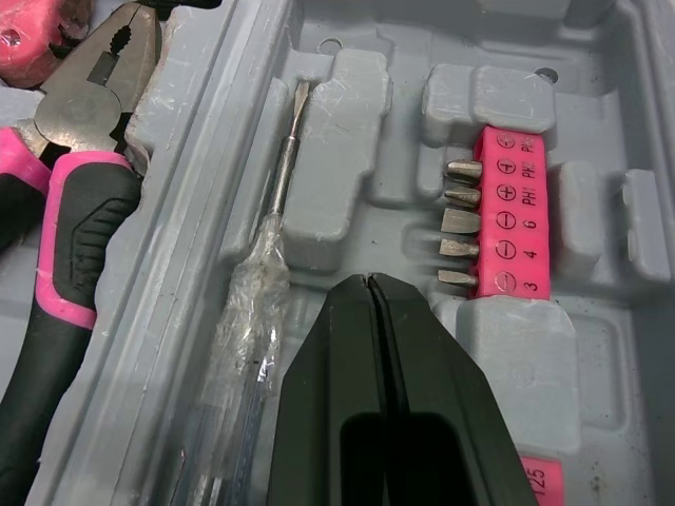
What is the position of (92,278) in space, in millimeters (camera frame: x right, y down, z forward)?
(-57, 5, 96)

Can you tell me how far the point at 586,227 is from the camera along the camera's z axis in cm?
9.9

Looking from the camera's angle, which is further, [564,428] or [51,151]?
[51,151]

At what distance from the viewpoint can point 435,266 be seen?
0.348 ft

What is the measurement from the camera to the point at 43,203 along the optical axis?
0.354 ft

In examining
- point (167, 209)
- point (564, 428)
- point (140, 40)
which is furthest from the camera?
point (140, 40)

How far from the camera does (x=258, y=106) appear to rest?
0.369ft

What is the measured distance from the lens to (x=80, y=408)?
85 millimetres

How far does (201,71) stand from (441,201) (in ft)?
0.253

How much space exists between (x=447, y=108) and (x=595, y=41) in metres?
0.063

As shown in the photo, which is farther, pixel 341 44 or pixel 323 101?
pixel 341 44

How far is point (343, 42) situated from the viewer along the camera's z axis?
139 mm

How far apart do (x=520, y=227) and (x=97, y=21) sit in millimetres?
149

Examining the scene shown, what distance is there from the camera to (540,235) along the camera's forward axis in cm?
9.6

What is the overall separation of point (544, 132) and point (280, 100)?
71mm

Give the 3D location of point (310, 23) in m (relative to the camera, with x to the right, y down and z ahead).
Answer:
(-0.009, -0.078, 0.139)

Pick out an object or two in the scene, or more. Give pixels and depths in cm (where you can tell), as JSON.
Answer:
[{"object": "clear-handled screwdriver", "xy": [265, 273]}, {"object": "pink bit strip", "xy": [504, 212], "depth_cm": 9.8}]

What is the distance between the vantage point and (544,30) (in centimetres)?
13.2
